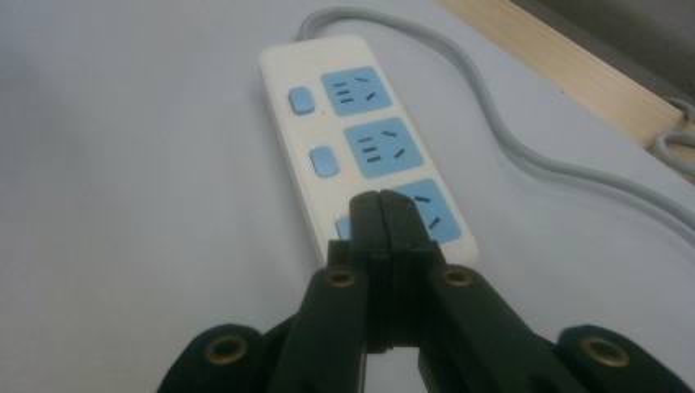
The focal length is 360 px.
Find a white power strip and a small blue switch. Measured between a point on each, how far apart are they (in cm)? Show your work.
White power strip: at (353, 148), depth ≈ 18.8 cm
Small blue switch: at (322, 156), depth ≈ 18.4 cm
Offset in the image plane ≈ 1.7 cm
Depth offset = 18.8 - 18.4 = 0.4 cm
Straight-line distance = √(offset in the image plane² + depth offset²) = √(1.7² + 0.4²) = 1.7 cm
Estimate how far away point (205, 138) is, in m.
0.219
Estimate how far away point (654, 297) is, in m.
0.194
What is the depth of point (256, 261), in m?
0.185
